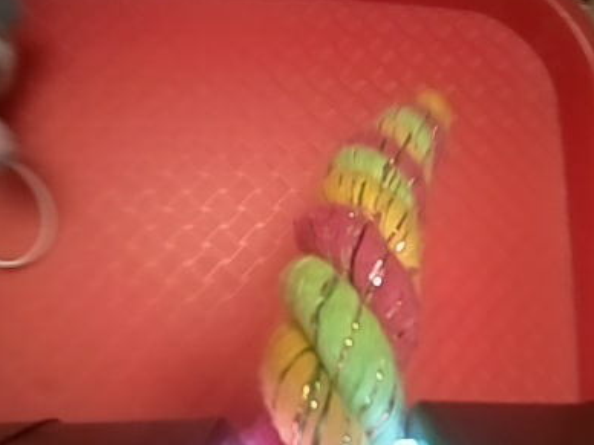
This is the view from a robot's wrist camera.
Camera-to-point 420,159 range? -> 17.9 centimeters
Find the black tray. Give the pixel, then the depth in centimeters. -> The camera can't see the black tray from here.
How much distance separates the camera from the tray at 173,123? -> 17.0 centimeters
